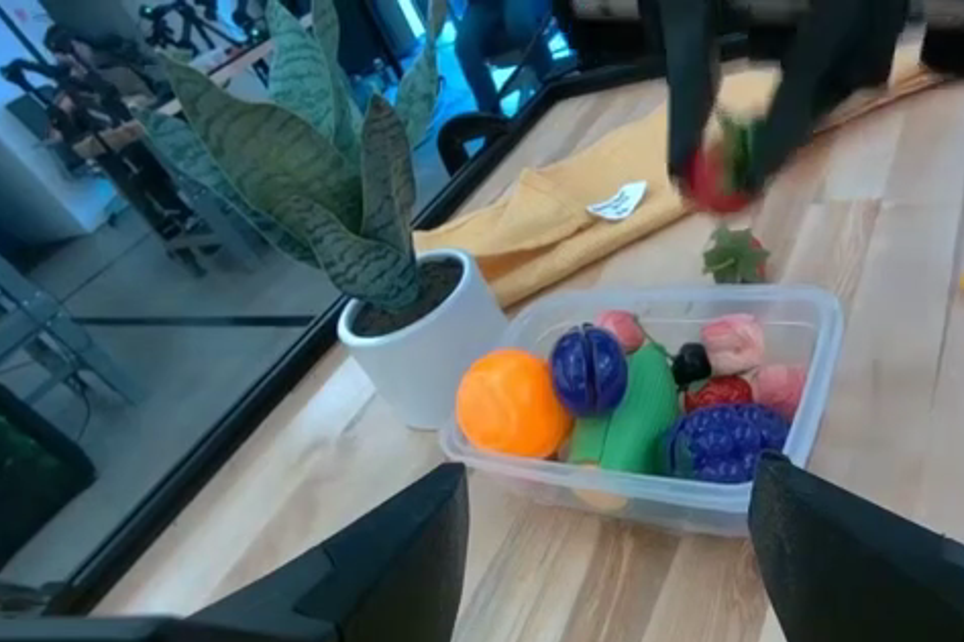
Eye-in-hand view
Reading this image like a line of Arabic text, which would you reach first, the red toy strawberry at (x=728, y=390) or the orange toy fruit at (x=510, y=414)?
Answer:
The red toy strawberry
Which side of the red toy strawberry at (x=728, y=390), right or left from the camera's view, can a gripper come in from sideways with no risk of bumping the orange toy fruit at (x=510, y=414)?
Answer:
Right
